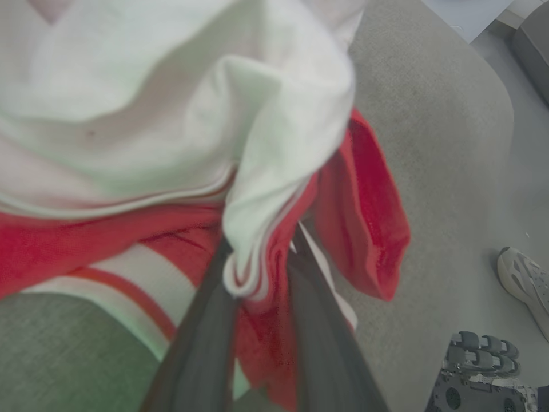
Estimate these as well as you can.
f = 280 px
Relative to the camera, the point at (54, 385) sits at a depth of 8.5cm.
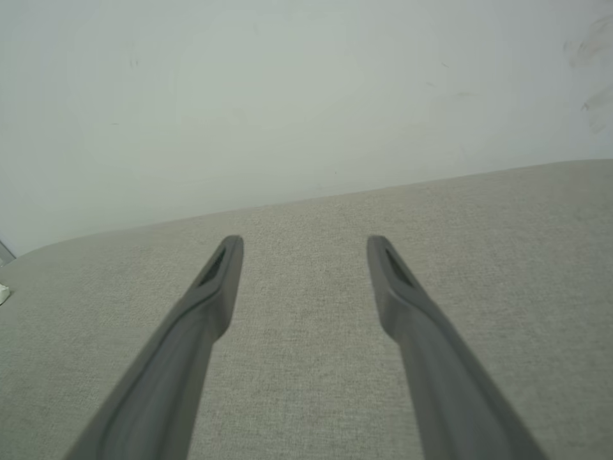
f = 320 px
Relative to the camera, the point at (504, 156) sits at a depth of 54.6cm.
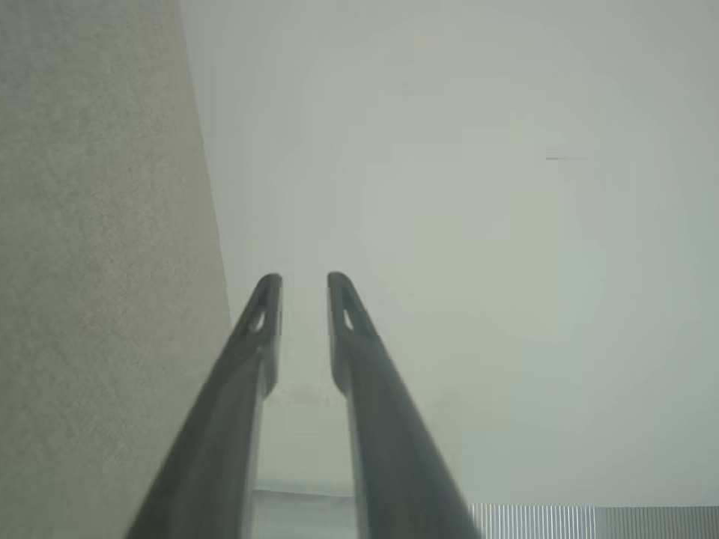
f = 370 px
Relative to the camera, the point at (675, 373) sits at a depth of 81.8cm.
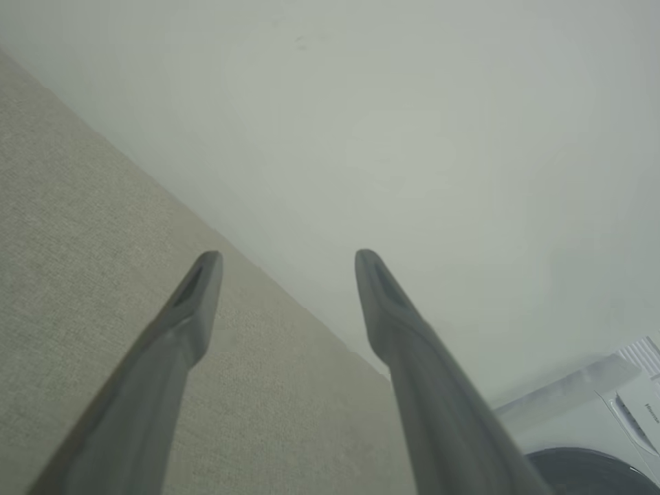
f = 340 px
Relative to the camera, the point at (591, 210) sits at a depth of 77.4cm.
